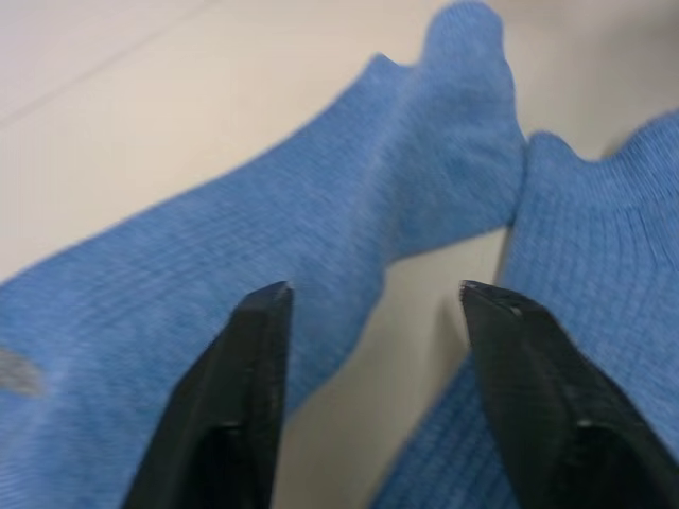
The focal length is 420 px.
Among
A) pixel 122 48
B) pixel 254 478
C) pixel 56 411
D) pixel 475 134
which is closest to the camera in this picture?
pixel 254 478

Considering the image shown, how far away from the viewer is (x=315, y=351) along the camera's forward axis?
10.0 centimetres

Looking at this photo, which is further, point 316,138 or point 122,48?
point 122,48

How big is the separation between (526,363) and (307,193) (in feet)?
0.273

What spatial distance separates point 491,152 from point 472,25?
0.157ft

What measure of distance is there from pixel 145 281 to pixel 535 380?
9.6cm

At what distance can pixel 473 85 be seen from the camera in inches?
5.24

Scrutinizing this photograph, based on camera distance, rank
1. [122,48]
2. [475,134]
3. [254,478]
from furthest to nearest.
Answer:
[122,48], [475,134], [254,478]

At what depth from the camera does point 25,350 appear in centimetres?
10.1

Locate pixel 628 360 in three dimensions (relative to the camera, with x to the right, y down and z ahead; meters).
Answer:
(0.069, 0.026, 0.099)

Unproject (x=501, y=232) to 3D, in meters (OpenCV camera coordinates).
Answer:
(0.048, -0.006, 0.126)

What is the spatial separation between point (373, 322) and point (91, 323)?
73mm

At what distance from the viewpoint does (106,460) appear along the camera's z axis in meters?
0.085

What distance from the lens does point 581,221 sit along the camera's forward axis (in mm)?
120

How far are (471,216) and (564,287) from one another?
3.2cm

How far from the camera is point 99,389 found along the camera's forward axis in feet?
0.303

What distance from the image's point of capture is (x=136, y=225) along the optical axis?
124 mm

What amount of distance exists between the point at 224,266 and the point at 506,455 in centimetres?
8.1

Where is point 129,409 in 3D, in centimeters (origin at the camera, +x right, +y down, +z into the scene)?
(-4.7, 3.4, 9.0)

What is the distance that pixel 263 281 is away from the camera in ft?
0.366

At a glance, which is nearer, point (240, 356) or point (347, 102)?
point (240, 356)

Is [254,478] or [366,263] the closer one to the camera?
[254,478]

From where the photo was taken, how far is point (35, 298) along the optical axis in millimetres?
109
